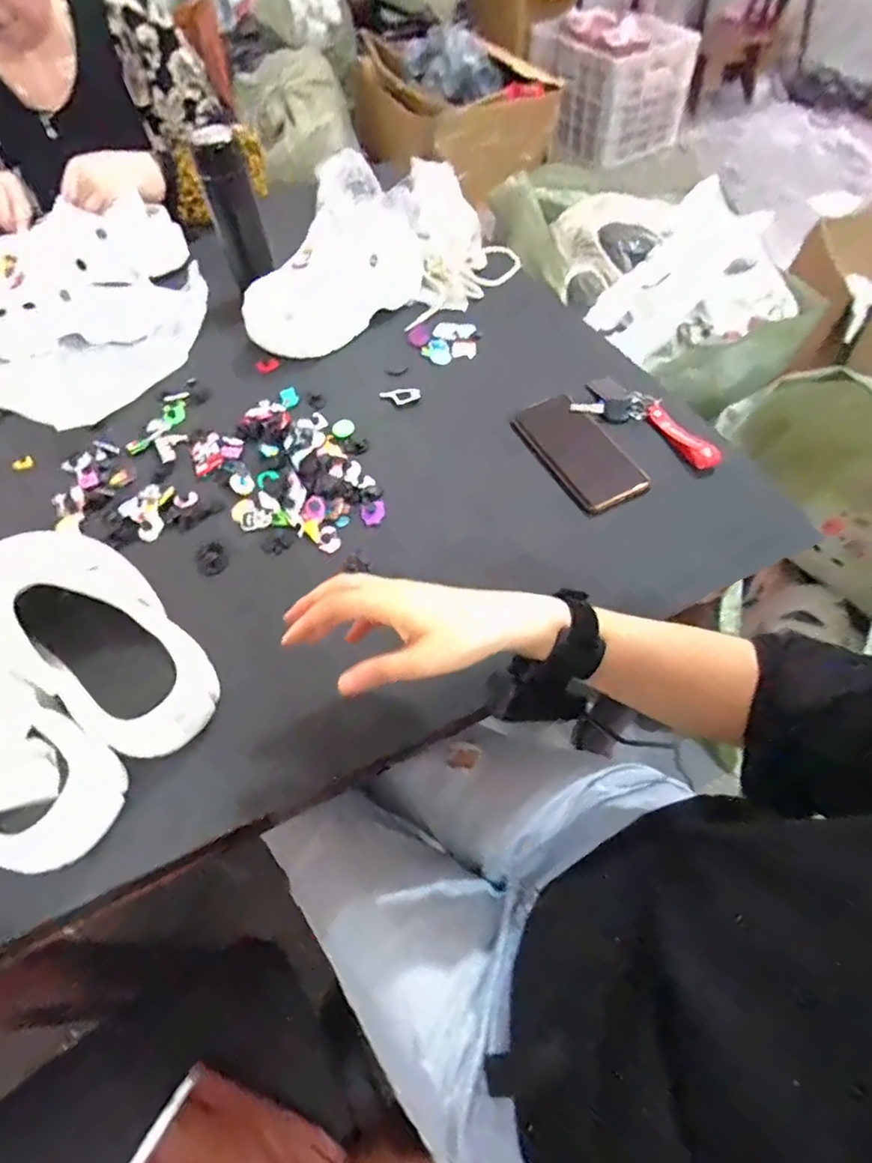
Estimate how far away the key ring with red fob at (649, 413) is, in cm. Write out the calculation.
Opposite edges: (587, 390), (722, 456)
Physical size: about 16.1 cm
Apparent size = sqrt((722 - 587)^2 + (456 - 390)^2) = 150 px
Focal length: about 570 px
Distance from the camera = focal length * physical size / apparent size = 570 * 16.1 / 150 = 61.2 cm
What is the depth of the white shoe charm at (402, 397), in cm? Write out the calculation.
Opposite edges: (381, 399), (420, 390)
Physical size: about 4.7 cm
Apparent size = sqrt((420 - 381)^2 + (399 - 390)^2) = 40 px
Distance from the camera = focal length * physical size / apparent size = 570 * 4.7 / 40 = 67.0 cm
